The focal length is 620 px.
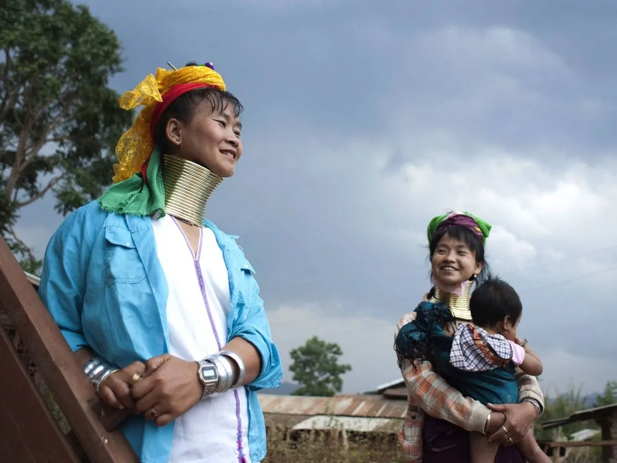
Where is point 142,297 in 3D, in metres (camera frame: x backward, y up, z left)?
(-2.02, -0.22, 0.55)

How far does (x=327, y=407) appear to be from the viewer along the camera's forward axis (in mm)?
11125

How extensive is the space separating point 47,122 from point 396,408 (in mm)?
11308

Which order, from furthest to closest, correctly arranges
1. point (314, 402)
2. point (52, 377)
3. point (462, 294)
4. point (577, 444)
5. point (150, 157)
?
1. point (314, 402)
2. point (577, 444)
3. point (462, 294)
4. point (150, 157)
5. point (52, 377)

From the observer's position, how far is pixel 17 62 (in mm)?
14688

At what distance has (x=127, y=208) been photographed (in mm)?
2248

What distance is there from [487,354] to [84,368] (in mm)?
1675

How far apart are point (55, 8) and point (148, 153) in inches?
560

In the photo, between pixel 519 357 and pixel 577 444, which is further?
pixel 577 444

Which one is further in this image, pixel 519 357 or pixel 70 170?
pixel 70 170

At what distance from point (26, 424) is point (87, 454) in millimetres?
183

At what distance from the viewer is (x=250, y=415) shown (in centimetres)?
220

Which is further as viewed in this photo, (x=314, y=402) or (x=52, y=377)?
(x=314, y=402)

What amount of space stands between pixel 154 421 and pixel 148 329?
0.30m

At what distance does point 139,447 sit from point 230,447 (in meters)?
0.32

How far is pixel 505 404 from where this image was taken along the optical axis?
8.86 feet

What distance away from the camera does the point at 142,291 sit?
2033 millimetres

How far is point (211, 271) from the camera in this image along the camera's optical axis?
2.35 meters

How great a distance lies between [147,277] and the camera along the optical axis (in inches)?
81.8

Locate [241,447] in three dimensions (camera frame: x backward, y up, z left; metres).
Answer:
(-2.11, -0.74, 0.23)

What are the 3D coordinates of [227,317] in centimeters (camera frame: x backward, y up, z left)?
(-230, -32, 30)

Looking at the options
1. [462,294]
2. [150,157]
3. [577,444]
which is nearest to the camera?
[150,157]

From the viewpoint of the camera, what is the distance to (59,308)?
6.60 feet
